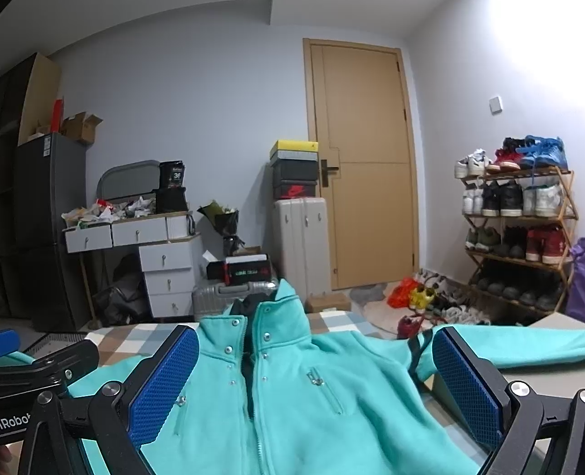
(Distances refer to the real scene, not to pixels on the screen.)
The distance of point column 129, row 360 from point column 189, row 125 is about 184.5 centimetres.
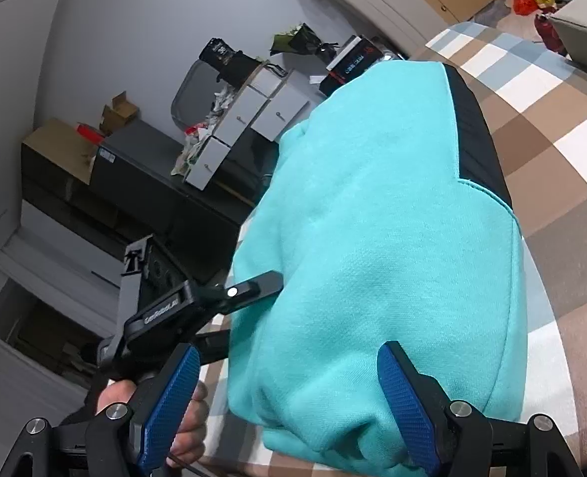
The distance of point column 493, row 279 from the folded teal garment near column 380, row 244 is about 5.2 centimetres.
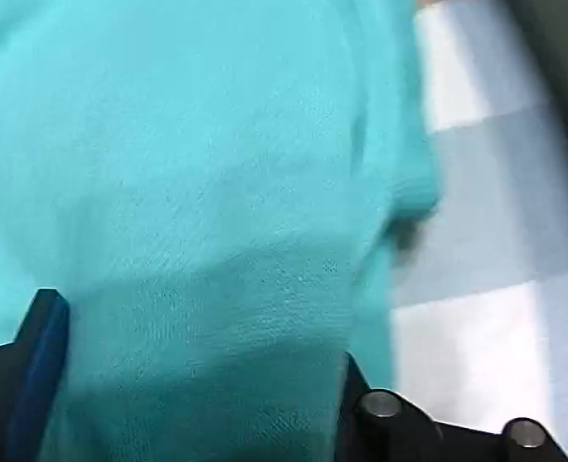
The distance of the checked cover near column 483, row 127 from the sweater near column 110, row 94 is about 12.2 centimetres.
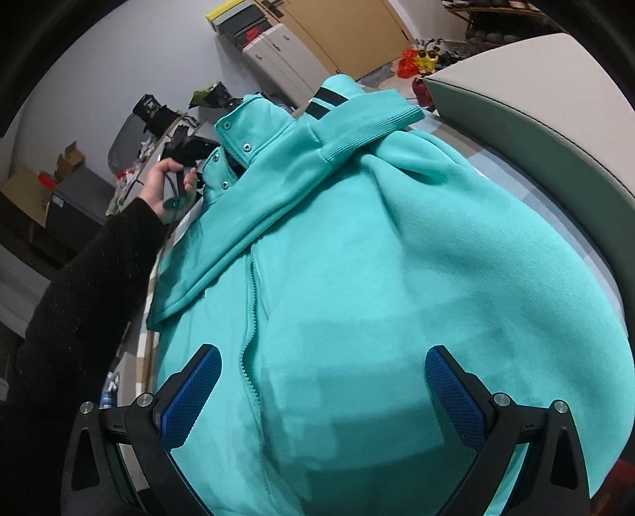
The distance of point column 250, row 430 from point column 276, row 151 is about 28.5 centimetres.
